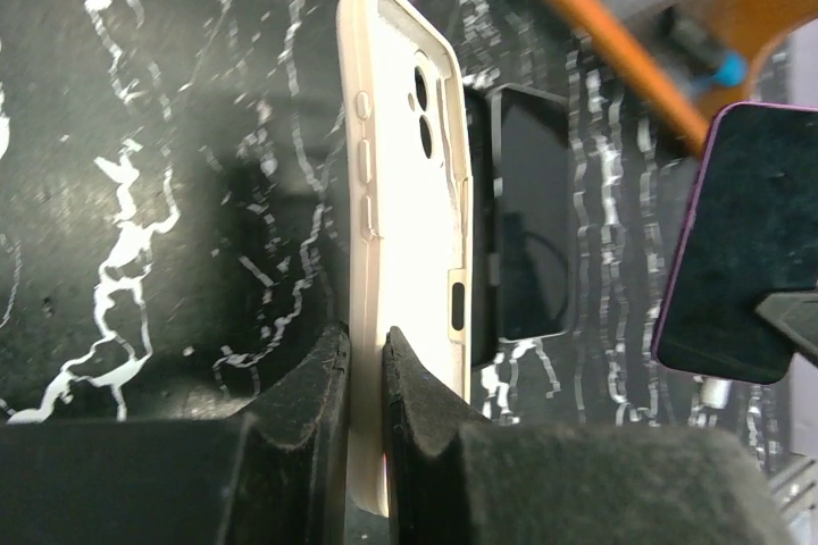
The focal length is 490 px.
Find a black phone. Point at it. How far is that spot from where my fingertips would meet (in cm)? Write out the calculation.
Where the fingertips would meet: pixel (366, 335), depth ≈ 14.9 cm
Black phone: pixel (782, 153), depth ≈ 23.9 cm
Ahead = object depth - fingertip depth = 23.9 - 14.9 = 9.0 cm
Right of the fingertips ≈ 20.4 cm
Down from the fingertips ≈ -7.9 cm
Total distance = √(ahead² + right² + down²) = √(9.0² + 20.4² + (-7.9)²) = 23.7 cm
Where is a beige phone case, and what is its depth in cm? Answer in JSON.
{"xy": [411, 203], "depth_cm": 15.8}
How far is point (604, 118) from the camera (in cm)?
34.9
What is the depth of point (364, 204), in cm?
12.6
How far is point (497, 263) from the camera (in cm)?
27.2
